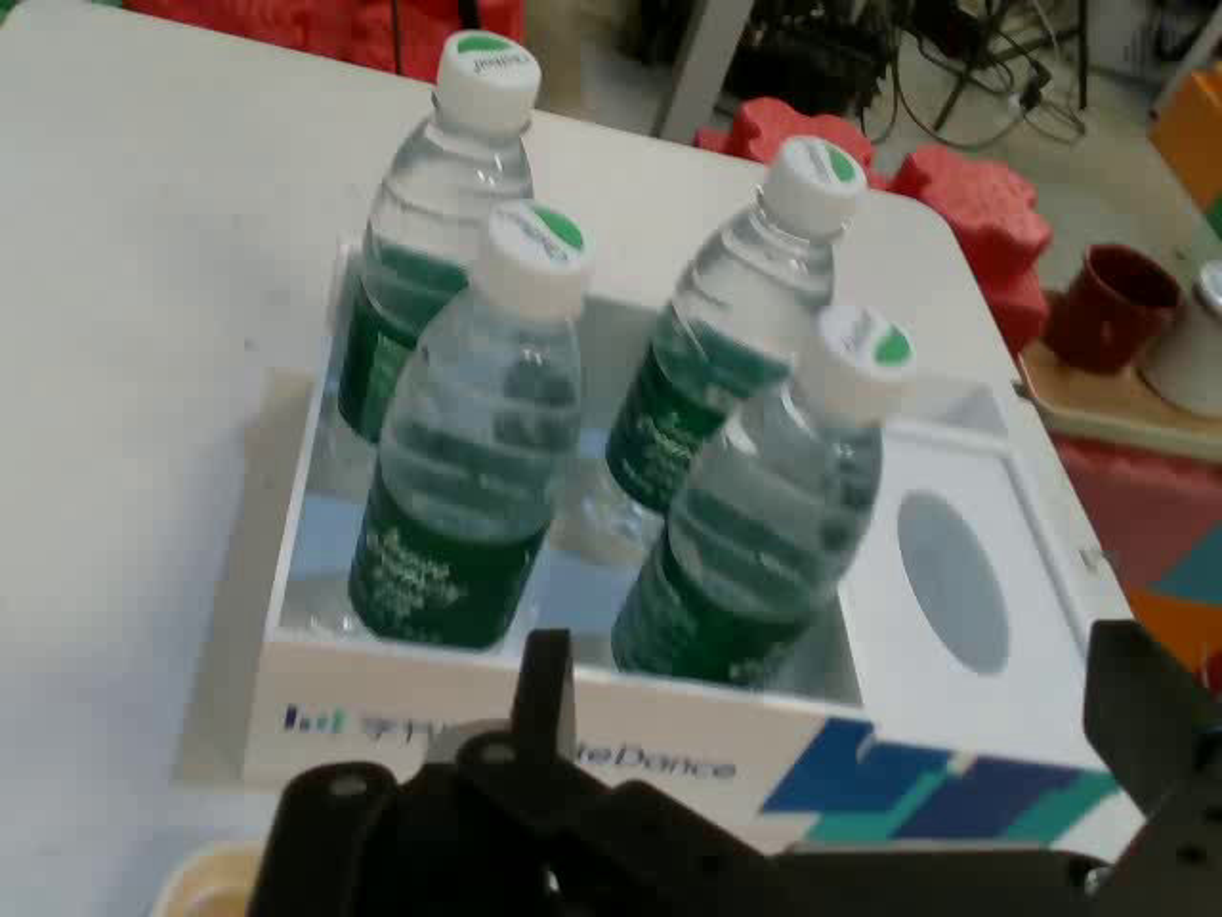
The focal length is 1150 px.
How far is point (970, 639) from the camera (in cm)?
43.7
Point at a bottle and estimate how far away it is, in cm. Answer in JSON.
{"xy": [749, 562], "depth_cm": 34.3}
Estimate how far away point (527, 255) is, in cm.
29.4
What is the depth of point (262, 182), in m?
0.59
